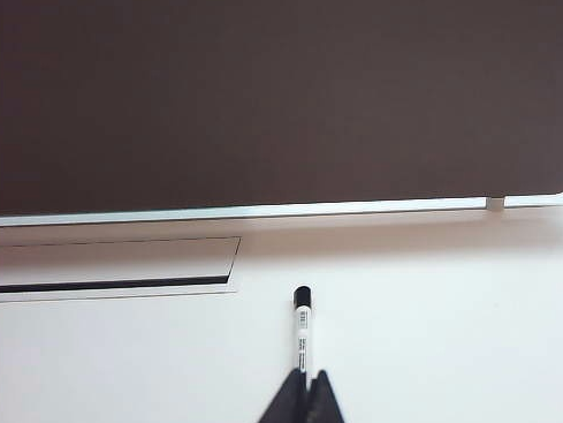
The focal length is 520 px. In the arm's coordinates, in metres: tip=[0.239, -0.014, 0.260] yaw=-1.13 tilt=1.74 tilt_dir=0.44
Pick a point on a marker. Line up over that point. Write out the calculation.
Marker: pixel (302, 326)
Spot straight below the gripper: below the image
Offset right in the image ≈ -0.048 m
Offset up in the image ≈ 0.300 m
Image right, in the arm's axes = (cos(yaw), sin(yaw)) = (cos(-1.13), sin(-1.13)) = (0.427, -0.904)
Image up, in the arm's axes = (-sin(yaw), cos(yaw)) = (0.904, 0.427)
Move = offset right * image right + offset up * image up = -0.048 * (0.427, -0.904) + 0.300 * (0.904, 0.427) = (0.251, 0.171) m
Target = tip + move = (0.239, -0.014) + (0.251, 0.171) = (0.490, 0.157) m
Distance to move = sqrt(0.251^2 + 0.171^2) = 0.304 m
Lined up before the move (within 0.02 m)? 0.304 >= 0.02, so no
